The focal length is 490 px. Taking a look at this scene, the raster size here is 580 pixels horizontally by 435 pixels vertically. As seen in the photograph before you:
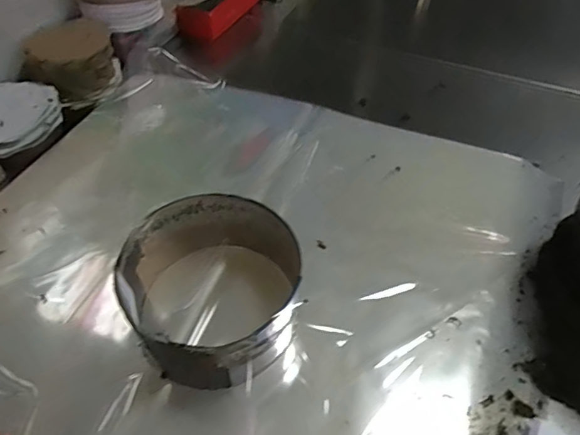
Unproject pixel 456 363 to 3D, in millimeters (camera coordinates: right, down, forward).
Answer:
(183, 160, 533)

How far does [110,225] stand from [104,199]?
43 millimetres

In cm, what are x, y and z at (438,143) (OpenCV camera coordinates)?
(23.0, -11.5, 75.2)

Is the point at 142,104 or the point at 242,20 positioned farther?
the point at 242,20

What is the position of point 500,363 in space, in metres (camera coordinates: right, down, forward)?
(0.233, 0.161, 0.537)

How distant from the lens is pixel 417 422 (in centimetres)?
49.0

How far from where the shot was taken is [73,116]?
30.56 inches

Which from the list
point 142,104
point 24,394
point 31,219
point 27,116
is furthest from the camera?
point 142,104

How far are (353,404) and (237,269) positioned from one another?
0.209m

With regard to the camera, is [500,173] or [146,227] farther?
[500,173]

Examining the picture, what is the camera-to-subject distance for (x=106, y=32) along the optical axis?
809 mm

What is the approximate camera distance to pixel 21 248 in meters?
0.633

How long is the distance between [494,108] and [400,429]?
1325 mm

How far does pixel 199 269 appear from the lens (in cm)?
60.1

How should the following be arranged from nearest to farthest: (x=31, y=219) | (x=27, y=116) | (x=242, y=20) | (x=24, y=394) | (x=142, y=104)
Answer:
1. (x=24, y=394)
2. (x=31, y=219)
3. (x=27, y=116)
4. (x=142, y=104)
5. (x=242, y=20)

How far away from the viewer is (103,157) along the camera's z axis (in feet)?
2.348

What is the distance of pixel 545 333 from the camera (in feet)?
1.854

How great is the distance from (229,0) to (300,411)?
83.7cm

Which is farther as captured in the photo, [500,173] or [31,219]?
[500,173]

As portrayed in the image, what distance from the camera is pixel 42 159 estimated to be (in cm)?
72.3

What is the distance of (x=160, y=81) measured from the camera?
0.807 metres

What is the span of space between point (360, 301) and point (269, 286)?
0.110 meters

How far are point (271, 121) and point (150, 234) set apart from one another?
1.073 feet
